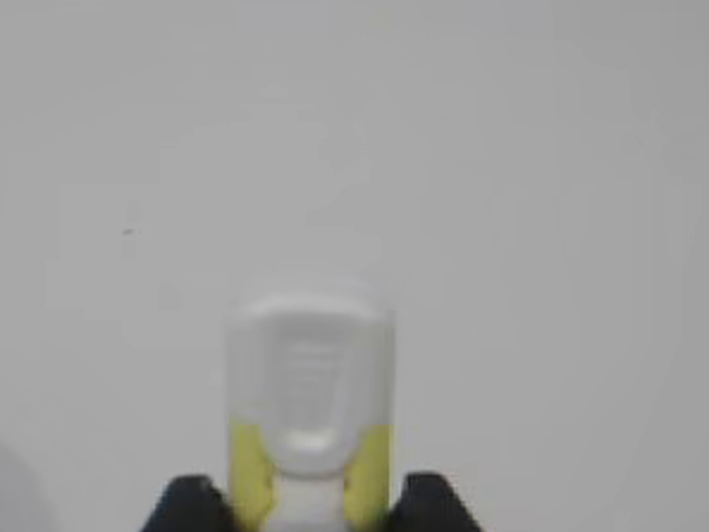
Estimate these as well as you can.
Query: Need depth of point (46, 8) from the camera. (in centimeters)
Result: Seen from the camera, point (46, 8) lies at a depth of 61.2 centimeters.
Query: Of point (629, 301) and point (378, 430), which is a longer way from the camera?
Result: In this photo, of point (629, 301) and point (378, 430), the more distant one is point (629, 301).
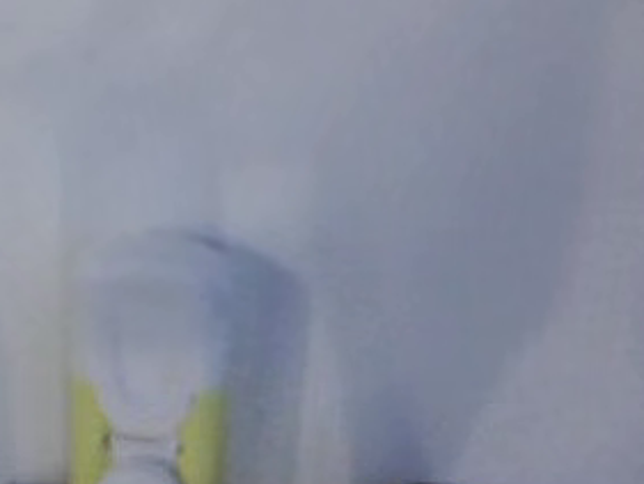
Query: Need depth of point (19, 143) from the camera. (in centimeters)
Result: Seen from the camera, point (19, 143) lies at a depth of 10.9 centimeters.
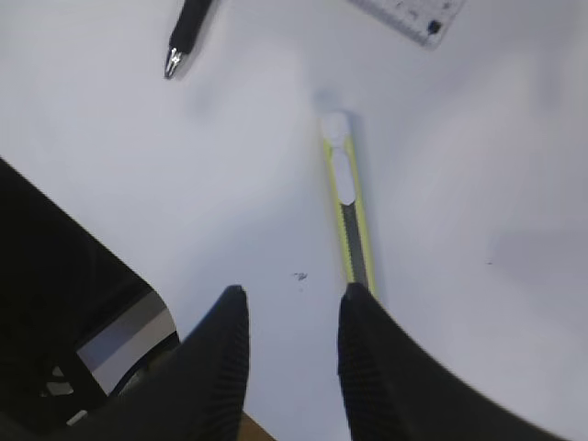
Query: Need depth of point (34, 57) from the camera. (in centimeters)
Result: Seen from the camera, point (34, 57) lies at a depth of 24.6 centimeters.
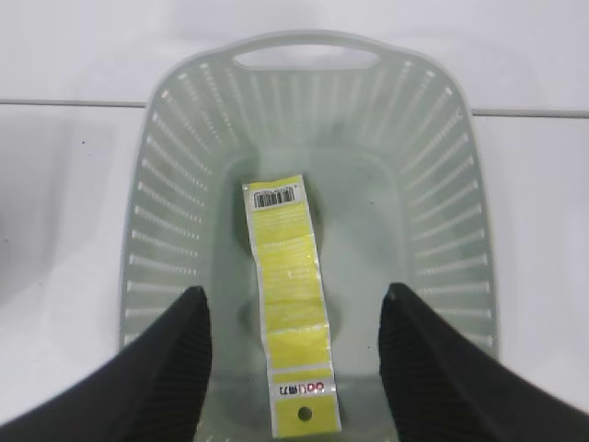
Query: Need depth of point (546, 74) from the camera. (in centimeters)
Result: Seen from the camera, point (546, 74) lies at a depth of 29.8 centimeters.
